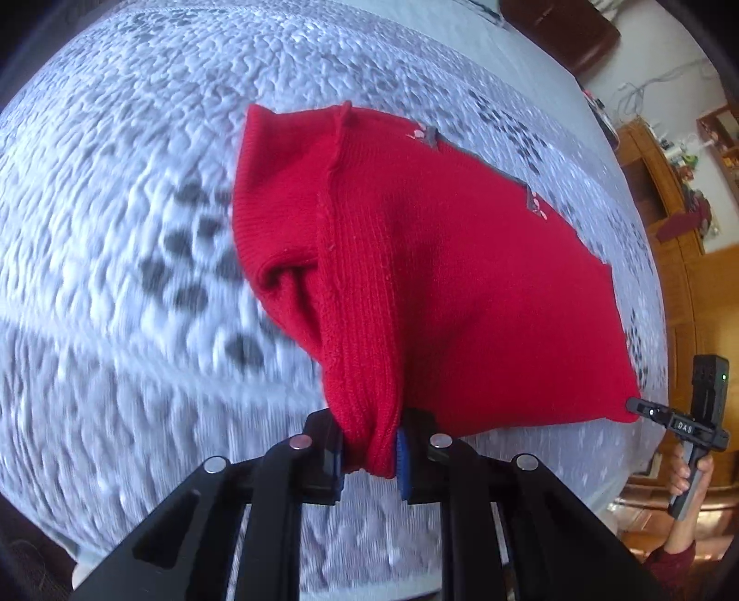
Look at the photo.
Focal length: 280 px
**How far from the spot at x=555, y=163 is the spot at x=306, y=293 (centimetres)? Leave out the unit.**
53.7

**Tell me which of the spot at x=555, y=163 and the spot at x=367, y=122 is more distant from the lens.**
spot at x=555, y=163

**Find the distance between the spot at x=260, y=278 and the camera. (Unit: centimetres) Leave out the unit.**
12.8

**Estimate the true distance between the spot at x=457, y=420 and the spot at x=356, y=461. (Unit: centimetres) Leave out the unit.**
7.8

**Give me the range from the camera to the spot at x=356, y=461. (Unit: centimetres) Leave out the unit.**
9.3

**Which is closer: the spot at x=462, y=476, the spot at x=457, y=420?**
spot at x=462, y=476

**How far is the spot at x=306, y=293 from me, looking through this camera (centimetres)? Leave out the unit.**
13.2

